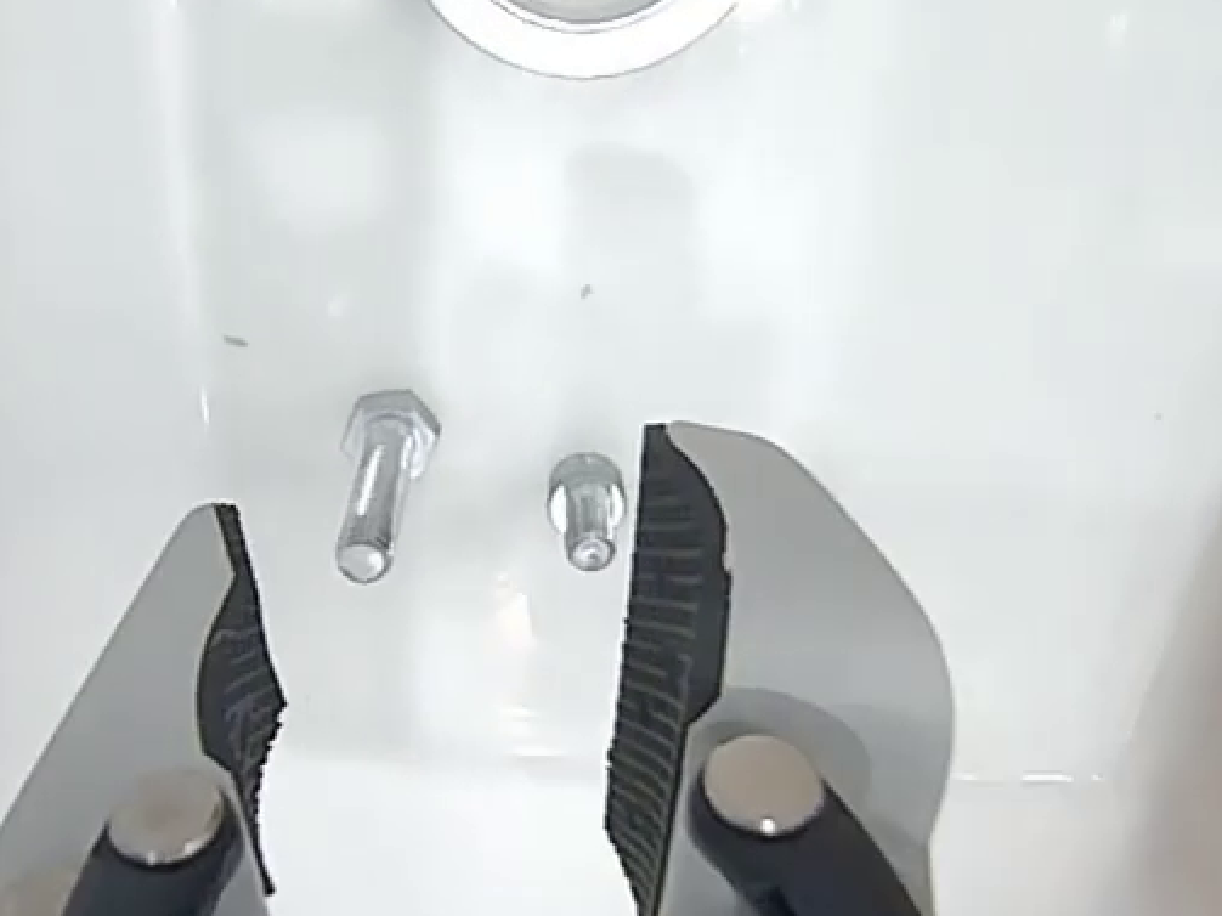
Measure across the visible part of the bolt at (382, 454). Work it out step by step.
True size: about 3.0 cm
Opposite edges: (340, 571), (407, 389)
Size in pixels = sqrt((407 - 340)^2 + (571 - 389)^2) = 194 px
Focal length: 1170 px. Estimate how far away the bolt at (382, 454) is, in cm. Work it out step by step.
Depth = focal length * true size / size in pixels = 1170 * 3.0 / 194 = 18.1 cm
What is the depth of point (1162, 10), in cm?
15.4
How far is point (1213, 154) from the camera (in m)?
0.164
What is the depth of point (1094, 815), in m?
0.225
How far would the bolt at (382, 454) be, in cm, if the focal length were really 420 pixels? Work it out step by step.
Depth = focal length * true size / size in pixels = 420 * 3.0 / 194 = 6.5 cm
